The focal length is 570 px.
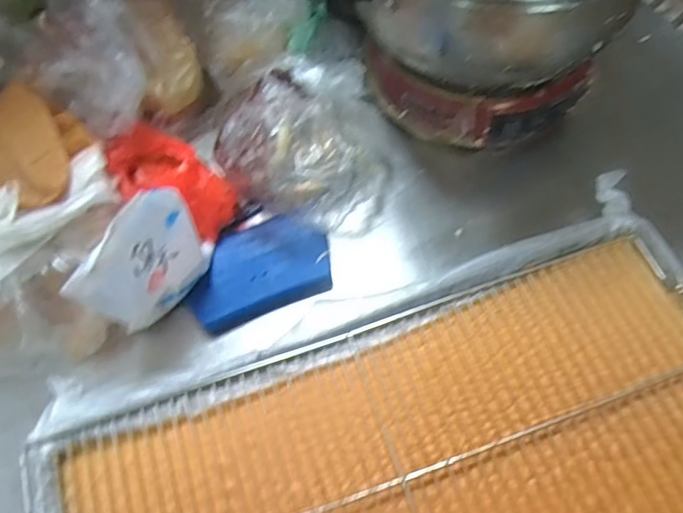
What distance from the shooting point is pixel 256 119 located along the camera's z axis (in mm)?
554

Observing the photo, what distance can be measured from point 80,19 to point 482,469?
0.522 meters

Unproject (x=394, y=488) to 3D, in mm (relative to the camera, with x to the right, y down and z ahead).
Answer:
(43, 187, 464)

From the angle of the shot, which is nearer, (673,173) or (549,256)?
(549,256)

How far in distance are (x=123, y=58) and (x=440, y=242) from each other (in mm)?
352

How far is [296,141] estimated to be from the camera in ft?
1.882

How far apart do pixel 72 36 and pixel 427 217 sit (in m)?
0.378

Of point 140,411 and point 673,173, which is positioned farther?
point 673,173

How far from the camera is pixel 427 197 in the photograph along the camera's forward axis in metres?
0.613

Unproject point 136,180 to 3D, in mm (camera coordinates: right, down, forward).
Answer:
(-201, -74, 563)

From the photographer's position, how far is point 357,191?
58.2 centimetres

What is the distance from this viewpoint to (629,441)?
1.545ft

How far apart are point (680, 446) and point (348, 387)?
275mm

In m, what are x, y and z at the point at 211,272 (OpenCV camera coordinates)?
(-0.131, 0.017, 0.580)

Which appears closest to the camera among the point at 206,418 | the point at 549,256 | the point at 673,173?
the point at 206,418

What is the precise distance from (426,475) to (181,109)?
1.467ft

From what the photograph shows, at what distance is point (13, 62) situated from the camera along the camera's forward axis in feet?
1.775

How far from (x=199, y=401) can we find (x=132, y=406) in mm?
56

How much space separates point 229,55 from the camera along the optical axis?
63.3cm

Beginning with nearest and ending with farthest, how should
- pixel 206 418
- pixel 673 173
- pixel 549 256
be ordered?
1. pixel 206 418
2. pixel 549 256
3. pixel 673 173

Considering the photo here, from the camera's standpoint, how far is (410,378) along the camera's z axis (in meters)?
0.507

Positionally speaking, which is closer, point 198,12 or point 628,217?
point 628,217

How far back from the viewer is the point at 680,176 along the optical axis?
0.607 metres
